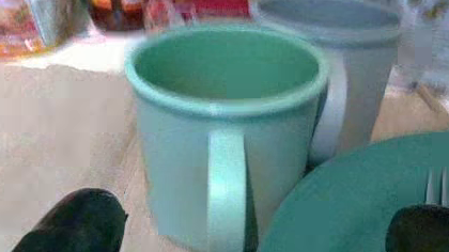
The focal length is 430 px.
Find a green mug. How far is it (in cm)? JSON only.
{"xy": [230, 93], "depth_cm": 20.6}
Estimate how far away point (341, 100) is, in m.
0.184
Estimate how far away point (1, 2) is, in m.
0.334
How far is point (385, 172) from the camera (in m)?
0.201
